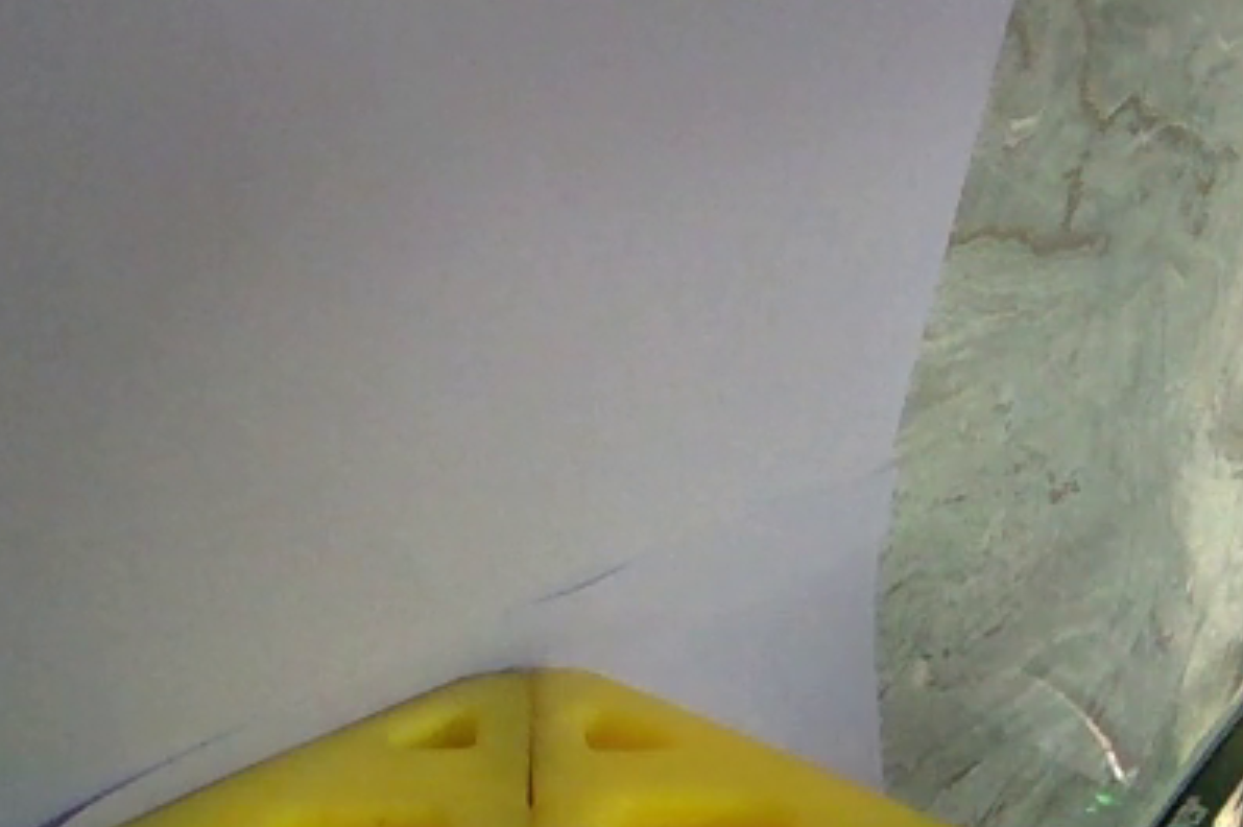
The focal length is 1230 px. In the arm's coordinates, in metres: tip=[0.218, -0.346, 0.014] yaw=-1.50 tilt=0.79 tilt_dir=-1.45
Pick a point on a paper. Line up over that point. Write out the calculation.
Paper: pixel (352, 14)
Where the gripper would land: (506, 732)
Gap right in the image ≈ -0.011 m
Gap up in the image ≈ 0.057 m
Image right, in the arm's axes = (cos(yaw), sin(yaw)) = (cos(-1.50), sin(-1.50)) = (0.071, -0.997)
Image up, in the arm's axes = (-sin(yaw), cos(yaw)) = (0.997, 0.071)
Move = gap right × image right + gap up × image up = -0.011 × (0.071, -0.997) + 0.057 × (0.997, 0.071) = (0.056, 0.015) m
Target = tip + move = (0.218, -0.346) + (0.056, 0.015) = (0.274, -0.331) m
Length of the move = √(0.056² + 0.015²) = 0.058 m
Lined up to begin with (within 0.02 m)? 0.058 ≥ 0.02, so no
